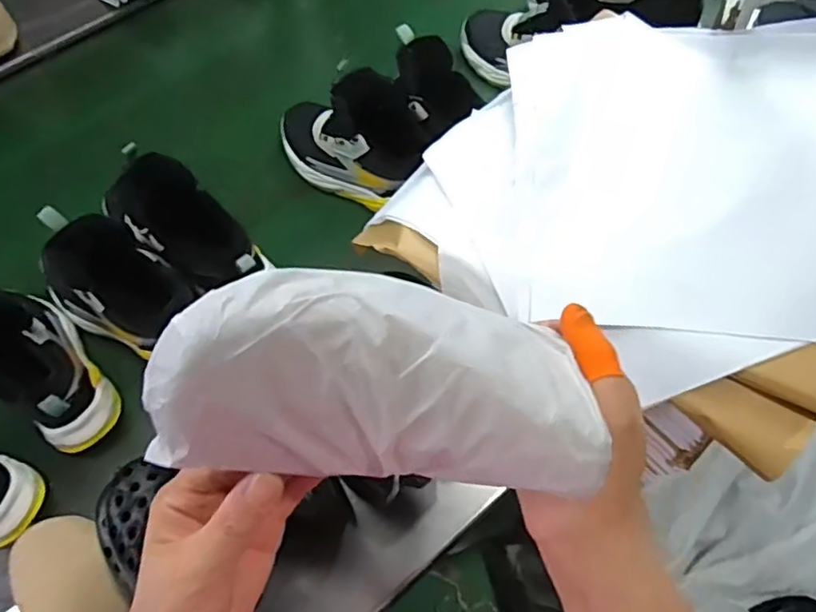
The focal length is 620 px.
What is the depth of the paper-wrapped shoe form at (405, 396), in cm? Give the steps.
Edge pixels: (143, 378), (601, 410)
True size ≈ 20.2 cm
Apparent size = √((601 - 143)² + (410 - 378)²) = 459 px
Distance from the camera = focal length × true size / apparent size = 620 × 20.2 / 459 = 27.3 cm
